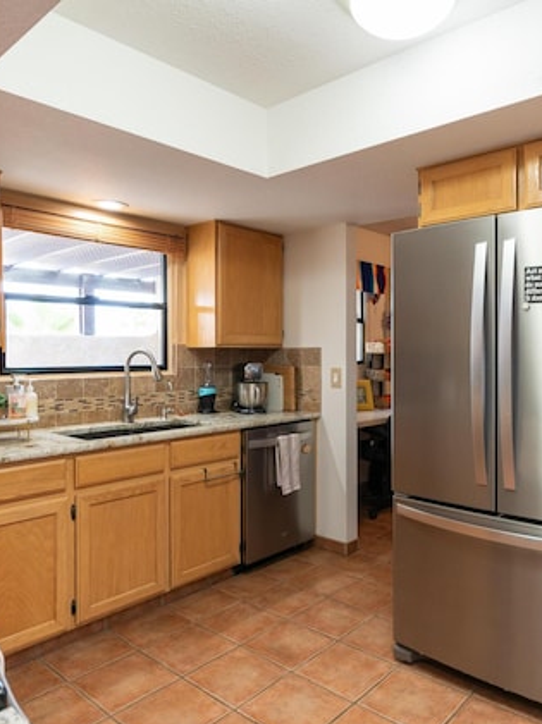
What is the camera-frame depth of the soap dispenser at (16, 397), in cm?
259.2
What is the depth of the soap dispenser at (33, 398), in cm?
263.1
